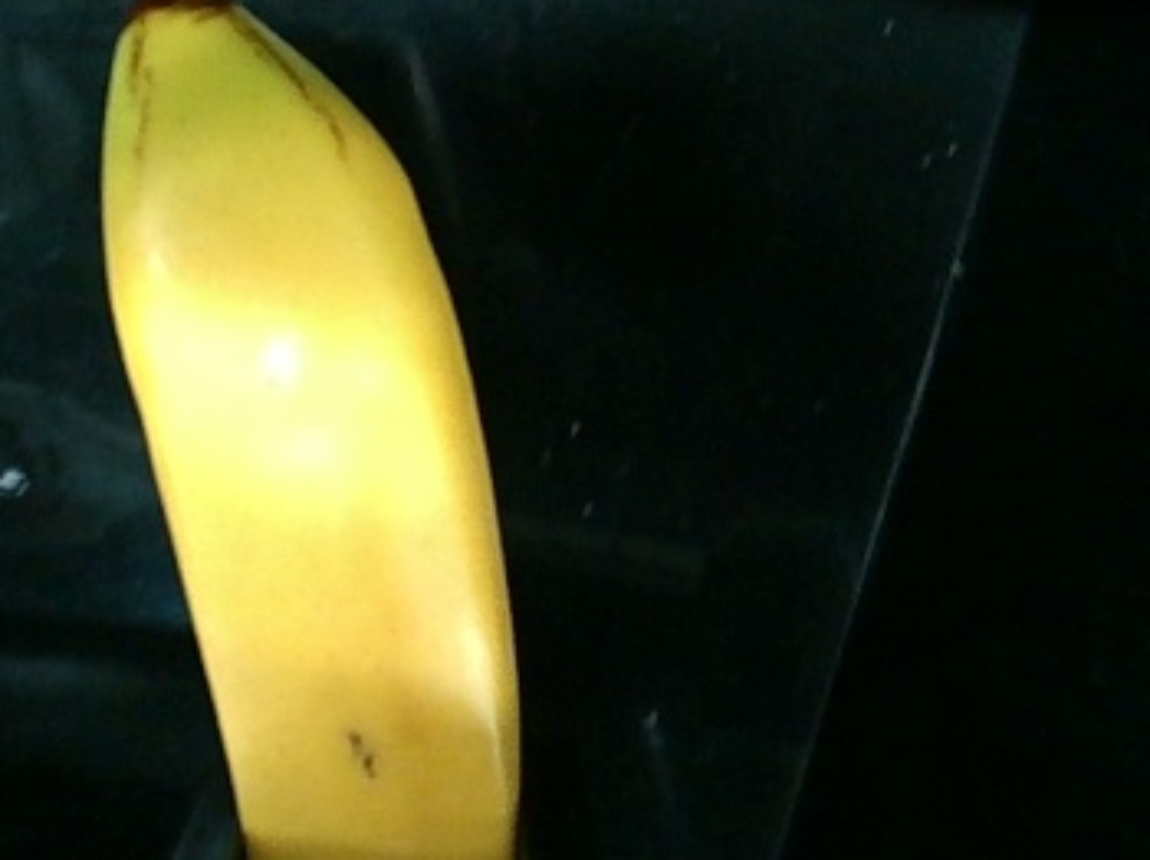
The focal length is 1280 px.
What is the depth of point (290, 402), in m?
0.121
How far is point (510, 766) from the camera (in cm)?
13.1
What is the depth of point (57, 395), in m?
0.205
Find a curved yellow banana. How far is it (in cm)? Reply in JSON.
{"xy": [294, 362], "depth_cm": 12.0}
